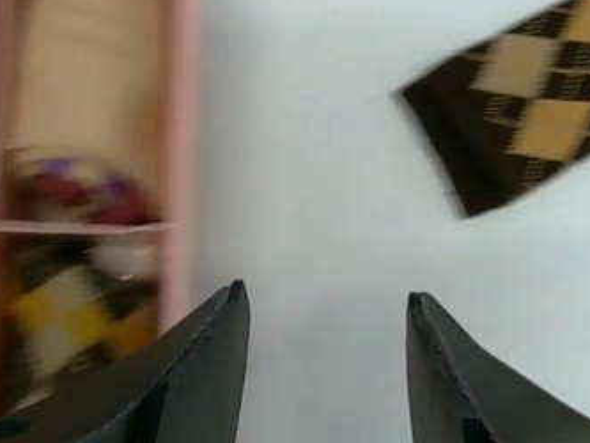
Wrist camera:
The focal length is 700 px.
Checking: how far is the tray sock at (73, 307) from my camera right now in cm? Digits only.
23.6
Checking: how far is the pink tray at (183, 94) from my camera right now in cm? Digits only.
23.6
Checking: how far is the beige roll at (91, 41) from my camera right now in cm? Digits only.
24.8
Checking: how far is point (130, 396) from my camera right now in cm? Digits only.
8.9
